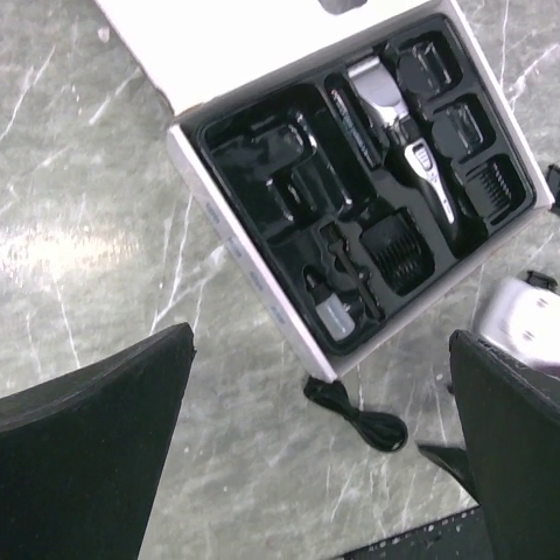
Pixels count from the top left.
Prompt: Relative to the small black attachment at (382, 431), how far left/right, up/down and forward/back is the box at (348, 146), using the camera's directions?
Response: left 1.2 inches; up 9.3 inches; back 1.8 inches

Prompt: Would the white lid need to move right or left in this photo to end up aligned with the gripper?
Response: right

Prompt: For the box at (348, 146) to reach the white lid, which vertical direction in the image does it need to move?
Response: up

